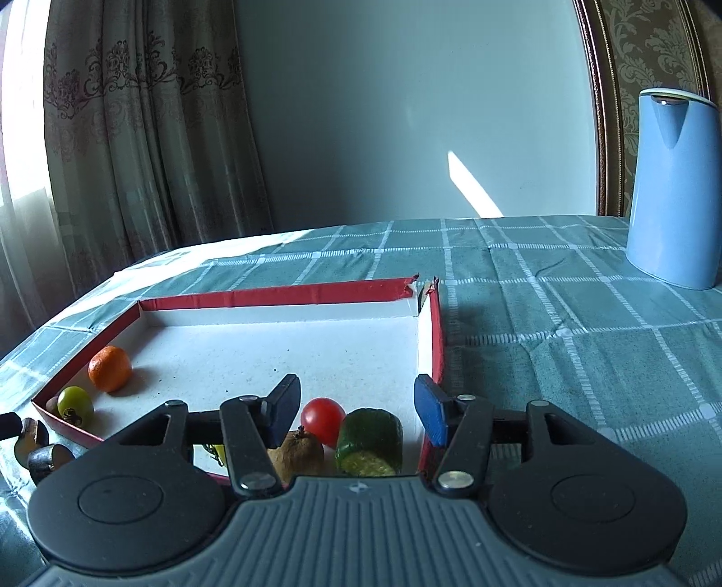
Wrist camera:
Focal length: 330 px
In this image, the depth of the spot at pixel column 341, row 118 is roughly 1044 millimeters.
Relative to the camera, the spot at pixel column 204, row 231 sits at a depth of 1031 millimeters.
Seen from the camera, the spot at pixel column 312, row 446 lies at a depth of 154 millimeters.
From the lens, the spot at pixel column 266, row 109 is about 1145 millimeters away.
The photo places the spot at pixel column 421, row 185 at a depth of 1034 millimeters.
